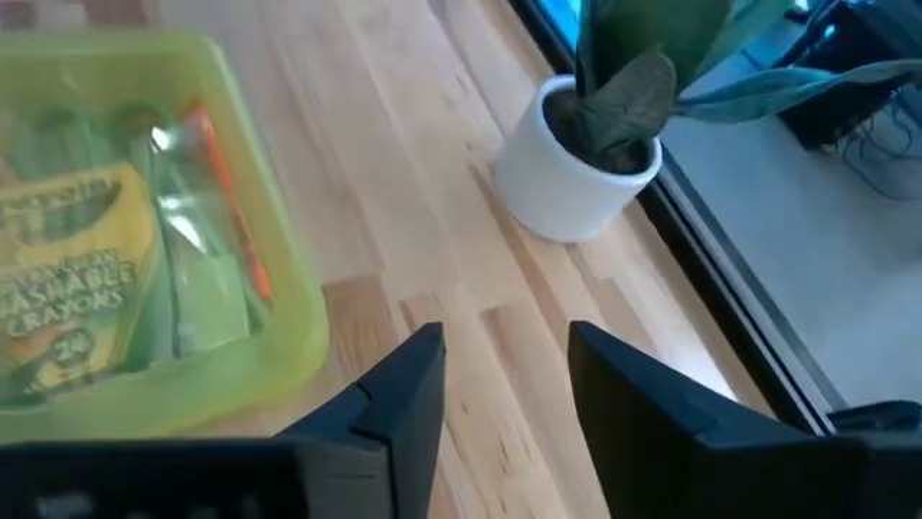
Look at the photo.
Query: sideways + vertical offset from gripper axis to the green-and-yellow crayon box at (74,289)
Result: left by 0.174 metres, down by 0.023 metres
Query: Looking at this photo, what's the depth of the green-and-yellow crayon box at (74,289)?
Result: roughly 0.194 metres
